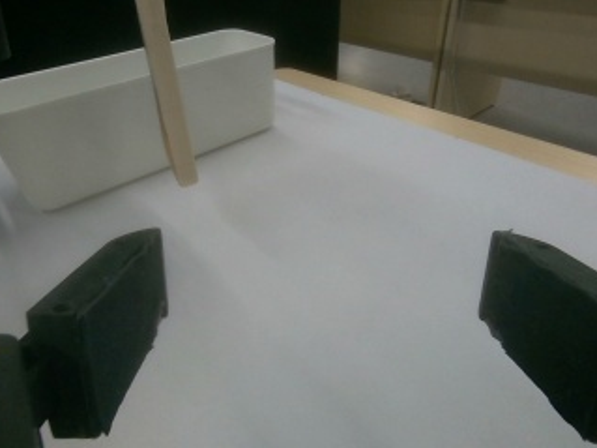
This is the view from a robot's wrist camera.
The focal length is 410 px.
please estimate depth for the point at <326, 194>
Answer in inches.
around 14.1 in
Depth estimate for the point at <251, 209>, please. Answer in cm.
around 34.3 cm
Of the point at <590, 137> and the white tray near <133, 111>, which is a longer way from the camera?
the point at <590, 137>
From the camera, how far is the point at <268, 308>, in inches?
around 10.1 in
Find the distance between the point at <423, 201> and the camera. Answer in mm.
around 344 mm
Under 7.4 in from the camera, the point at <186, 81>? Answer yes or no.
no
